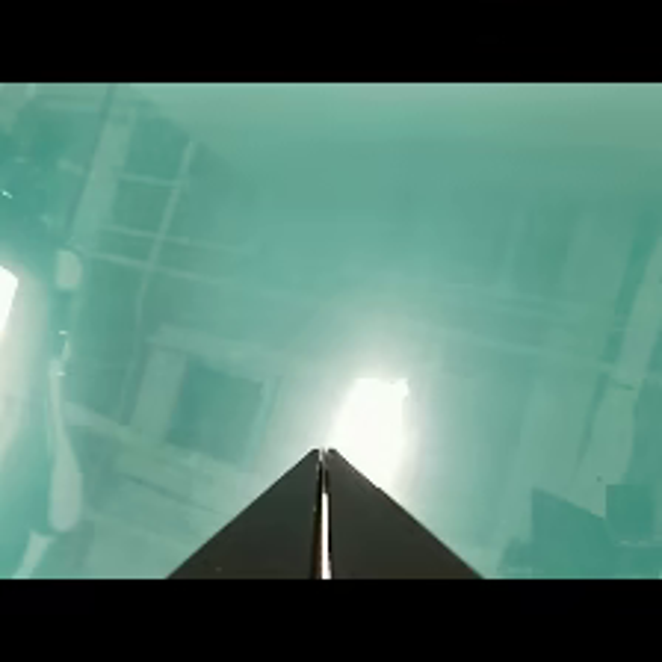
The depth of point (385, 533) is 12.1 centimeters.
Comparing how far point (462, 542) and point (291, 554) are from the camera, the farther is point (462, 542).
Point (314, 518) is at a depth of 12.6 centimeters.
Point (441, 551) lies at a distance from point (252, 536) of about 3.2 centimeters.
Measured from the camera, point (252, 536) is 11.8 centimeters away.
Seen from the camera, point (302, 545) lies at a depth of 11.5 centimeters.
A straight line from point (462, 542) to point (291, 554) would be 25.4 centimeters long.
